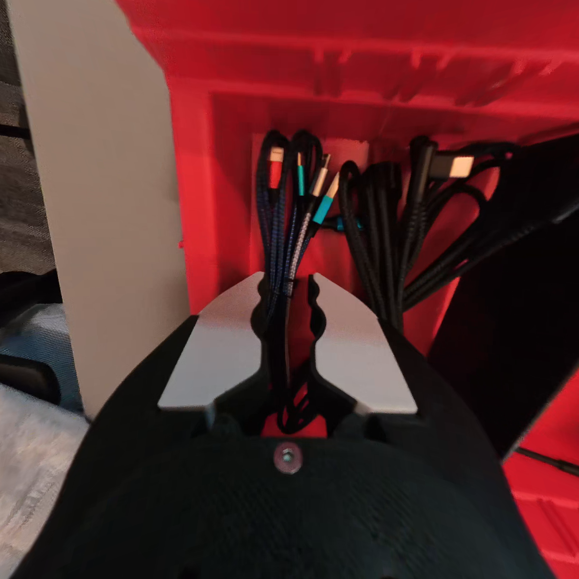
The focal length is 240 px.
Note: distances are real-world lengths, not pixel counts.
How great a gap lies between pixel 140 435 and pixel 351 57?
10.7 cm

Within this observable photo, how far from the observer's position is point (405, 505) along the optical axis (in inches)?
1.74

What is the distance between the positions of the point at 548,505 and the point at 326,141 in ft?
0.82

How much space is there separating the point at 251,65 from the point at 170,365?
0.09 m

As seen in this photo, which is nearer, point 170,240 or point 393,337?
point 393,337

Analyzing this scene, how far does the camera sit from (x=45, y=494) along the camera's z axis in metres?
0.21

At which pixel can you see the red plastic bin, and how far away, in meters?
(344, 62), 0.065 meters

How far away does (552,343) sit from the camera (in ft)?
0.29

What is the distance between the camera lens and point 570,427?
0.18 m

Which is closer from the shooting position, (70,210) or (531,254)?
(531,254)

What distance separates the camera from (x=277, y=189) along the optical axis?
12.4 centimetres

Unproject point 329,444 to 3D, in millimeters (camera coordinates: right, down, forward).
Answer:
(9, 33, 53)

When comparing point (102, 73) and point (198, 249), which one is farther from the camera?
point (102, 73)

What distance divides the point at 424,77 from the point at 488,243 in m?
0.08

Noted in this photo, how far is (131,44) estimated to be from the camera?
0.12 meters

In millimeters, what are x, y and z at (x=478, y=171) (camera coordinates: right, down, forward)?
(95, -59, 122)

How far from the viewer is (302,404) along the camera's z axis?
0.16 metres

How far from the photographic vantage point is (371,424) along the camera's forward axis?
64mm
